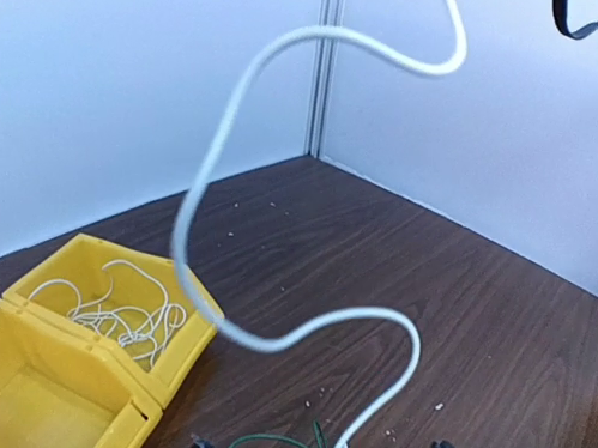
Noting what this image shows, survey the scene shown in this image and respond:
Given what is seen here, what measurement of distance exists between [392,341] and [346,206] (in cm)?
30.5

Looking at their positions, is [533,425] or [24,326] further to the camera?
[533,425]

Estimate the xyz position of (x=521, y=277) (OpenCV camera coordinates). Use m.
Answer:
(0.334, 0.076, 0.538)

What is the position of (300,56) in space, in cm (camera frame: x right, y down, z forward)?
(0.0, -34.1, 77.7)

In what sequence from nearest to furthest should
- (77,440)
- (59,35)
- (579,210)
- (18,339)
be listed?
(77,440), (18,339), (59,35), (579,210)

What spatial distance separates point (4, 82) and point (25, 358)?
1.149 ft

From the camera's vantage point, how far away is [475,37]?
593mm

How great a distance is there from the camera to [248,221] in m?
0.60

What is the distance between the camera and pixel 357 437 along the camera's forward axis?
30.5 cm

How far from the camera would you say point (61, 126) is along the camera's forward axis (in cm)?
49.9

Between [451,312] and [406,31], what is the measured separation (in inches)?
20.36

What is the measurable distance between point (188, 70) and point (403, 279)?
0.47m

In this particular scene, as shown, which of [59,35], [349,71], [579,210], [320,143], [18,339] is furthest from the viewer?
[320,143]

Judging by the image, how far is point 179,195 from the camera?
65.8 centimetres

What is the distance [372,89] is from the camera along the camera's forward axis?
774 mm

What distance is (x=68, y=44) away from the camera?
0.46 meters

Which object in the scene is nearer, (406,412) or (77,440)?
(77,440)

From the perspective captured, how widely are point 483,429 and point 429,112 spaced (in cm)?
56.1

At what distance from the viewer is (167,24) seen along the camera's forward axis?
551 mm

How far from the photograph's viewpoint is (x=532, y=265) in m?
0.57

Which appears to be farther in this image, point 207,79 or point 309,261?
point 207,79

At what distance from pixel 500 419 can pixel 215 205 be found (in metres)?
0.50

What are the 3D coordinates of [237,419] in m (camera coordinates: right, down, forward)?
(-0.054, 0.165, 0.313)
